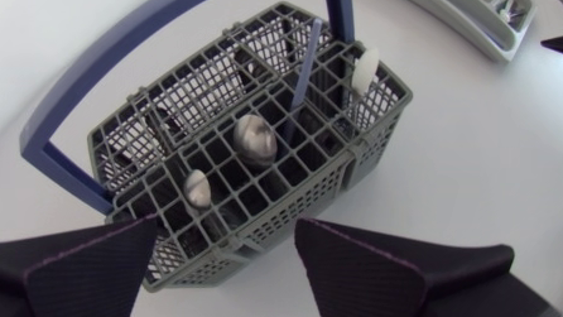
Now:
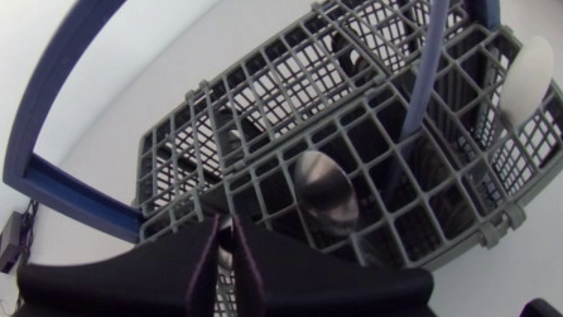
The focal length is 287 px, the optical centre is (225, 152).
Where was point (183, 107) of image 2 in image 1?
[126, 107]
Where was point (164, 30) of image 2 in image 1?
[72, 43]
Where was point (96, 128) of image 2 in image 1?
[4, 138]
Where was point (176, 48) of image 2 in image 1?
hidden
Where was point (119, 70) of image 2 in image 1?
[27, 80]
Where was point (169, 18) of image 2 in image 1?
[78, 31]
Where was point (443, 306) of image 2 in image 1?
hidden
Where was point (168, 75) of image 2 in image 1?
hidden
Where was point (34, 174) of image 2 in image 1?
[44, 144]
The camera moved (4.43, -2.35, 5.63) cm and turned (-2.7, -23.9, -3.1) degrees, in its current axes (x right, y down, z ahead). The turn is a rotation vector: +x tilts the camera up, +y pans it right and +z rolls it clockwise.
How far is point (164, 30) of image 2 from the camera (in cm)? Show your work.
Match in image 1: (72, 43)
Lens distortion: too large to triangulate
Estimated depth ≈ 52.4 cm
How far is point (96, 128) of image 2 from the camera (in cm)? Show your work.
Match in image 1: (4, 138)
Lens distortion: too large to triangulate
Estimated depth ≈ 59.6 cm
